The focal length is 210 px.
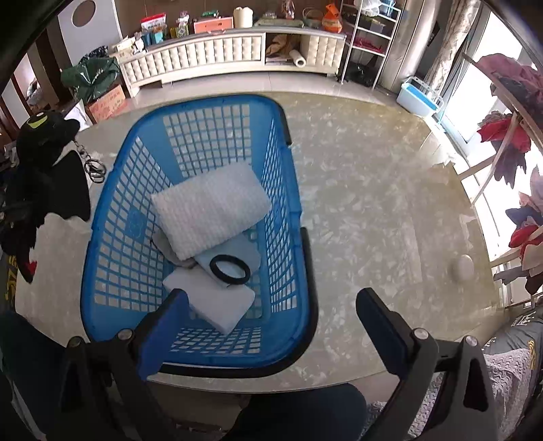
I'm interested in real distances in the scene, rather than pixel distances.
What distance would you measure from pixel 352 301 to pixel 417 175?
315 mm

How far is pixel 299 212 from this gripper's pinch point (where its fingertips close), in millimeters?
58

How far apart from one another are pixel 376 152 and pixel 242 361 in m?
0.429

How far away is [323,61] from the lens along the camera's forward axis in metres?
1.185

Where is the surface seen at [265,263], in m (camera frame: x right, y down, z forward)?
(-0.010, 0.041, 0.266)

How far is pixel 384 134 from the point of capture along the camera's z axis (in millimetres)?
403

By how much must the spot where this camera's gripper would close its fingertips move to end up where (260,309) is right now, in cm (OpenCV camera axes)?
(-1.7, 6.0, 11.2)

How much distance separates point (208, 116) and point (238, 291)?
216 millimetres

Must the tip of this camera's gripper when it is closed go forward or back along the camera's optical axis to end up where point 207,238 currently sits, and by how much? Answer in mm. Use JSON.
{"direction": "forward", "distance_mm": 95}

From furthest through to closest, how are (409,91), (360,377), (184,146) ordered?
(409,91), (184,146), (360,377)

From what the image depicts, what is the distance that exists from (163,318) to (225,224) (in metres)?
0.157

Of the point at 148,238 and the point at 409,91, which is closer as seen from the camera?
the point at 148,238

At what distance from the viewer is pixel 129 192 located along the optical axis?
18.7cm

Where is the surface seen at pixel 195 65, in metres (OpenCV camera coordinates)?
(-0.580, -1.250, 1.112)

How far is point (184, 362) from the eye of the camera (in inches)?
4.29

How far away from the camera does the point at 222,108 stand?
21.9 centimetres

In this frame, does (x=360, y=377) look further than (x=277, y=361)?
Yes

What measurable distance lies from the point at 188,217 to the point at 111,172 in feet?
0.336

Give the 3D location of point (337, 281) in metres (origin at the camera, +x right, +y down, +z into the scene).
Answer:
(0.087, 0.067, 0.265)

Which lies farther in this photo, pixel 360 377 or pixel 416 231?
pixel 416 231

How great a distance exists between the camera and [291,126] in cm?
38.5

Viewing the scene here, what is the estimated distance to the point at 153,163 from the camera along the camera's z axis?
234 mm

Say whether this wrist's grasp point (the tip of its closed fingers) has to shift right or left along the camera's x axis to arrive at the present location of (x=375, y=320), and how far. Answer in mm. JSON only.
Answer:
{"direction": "right", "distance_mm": 49}

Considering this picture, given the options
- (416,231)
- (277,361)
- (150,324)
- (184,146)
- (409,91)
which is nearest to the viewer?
(150,324)

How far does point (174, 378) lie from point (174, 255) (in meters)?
0.164

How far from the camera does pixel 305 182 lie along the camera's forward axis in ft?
1.074

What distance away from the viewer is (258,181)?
24.5 cm
